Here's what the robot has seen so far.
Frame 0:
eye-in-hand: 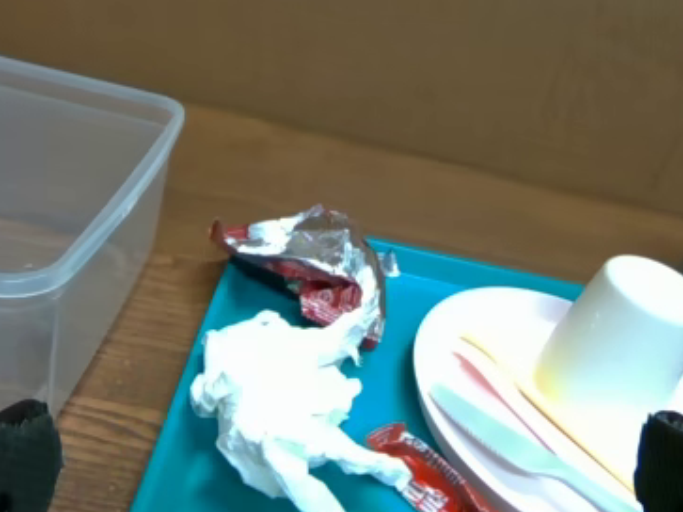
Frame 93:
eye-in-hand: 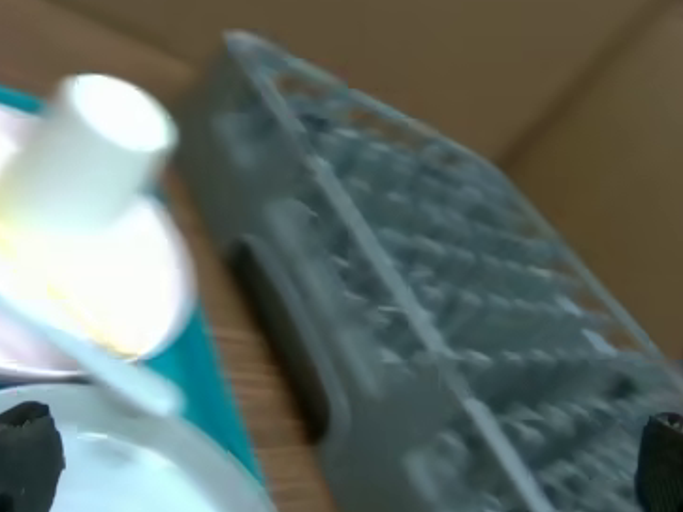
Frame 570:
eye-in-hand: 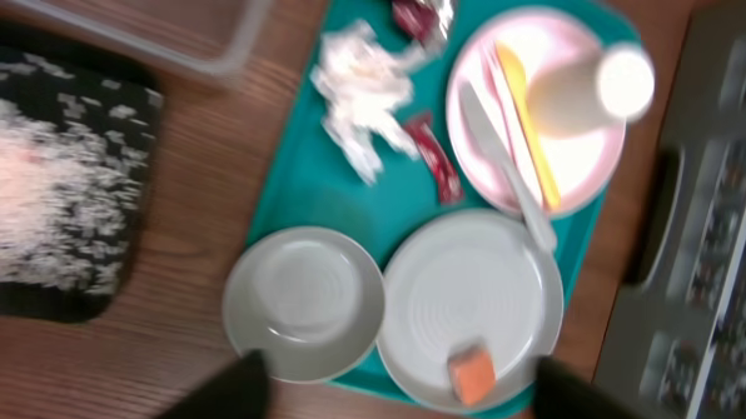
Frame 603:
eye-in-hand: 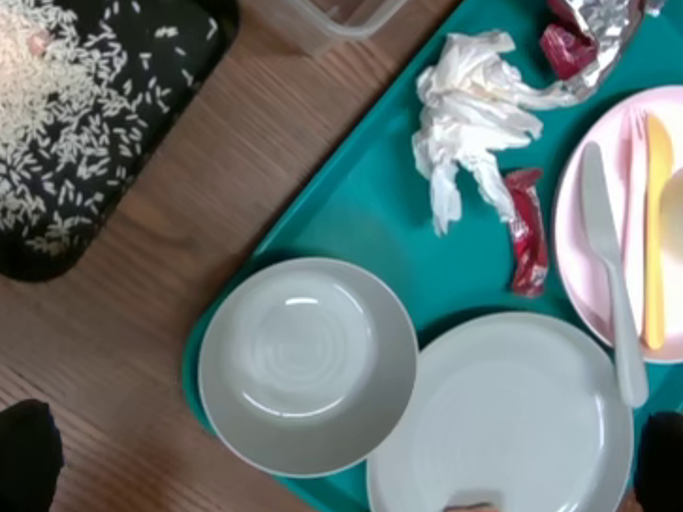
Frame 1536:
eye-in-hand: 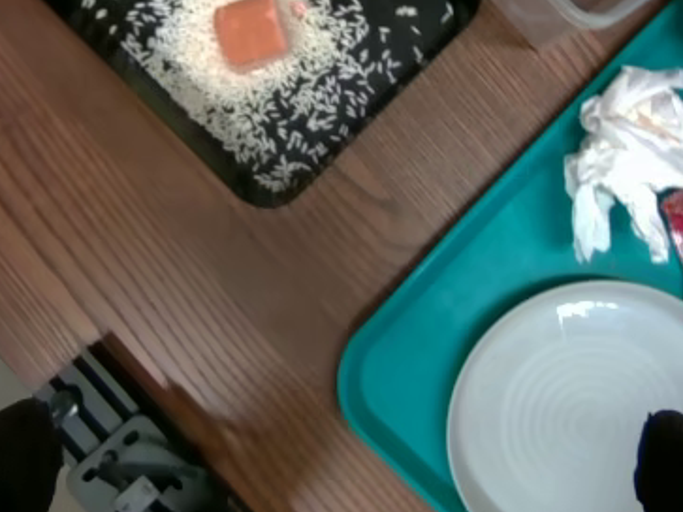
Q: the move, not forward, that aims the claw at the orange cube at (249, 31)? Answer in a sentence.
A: Pointing the fingers straight at the orange cube at (249, 31) calls for a shift of 0.059 m to the left and 0.013 m up.
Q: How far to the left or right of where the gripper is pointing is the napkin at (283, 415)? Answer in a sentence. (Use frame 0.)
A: Measured sideways from the fingers, the position of the napkin at (283, 415) is 0.027 m to the left.
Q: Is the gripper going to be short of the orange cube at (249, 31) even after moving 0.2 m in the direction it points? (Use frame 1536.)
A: Yes
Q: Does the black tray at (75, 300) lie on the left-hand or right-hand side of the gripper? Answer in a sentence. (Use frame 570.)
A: To line up with the black tray at (75, 300), the gripper must shift left.
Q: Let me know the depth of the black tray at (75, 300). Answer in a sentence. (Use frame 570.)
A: The camera is separated from the black tray at (75, 300) by 0.309 m.
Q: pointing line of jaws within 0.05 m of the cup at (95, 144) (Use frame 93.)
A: No
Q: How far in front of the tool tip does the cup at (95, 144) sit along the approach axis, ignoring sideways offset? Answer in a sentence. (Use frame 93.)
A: Along the gripper's pointing direction, the cup at (95, 144) lies ahead of the fingertips by 0.206 m.
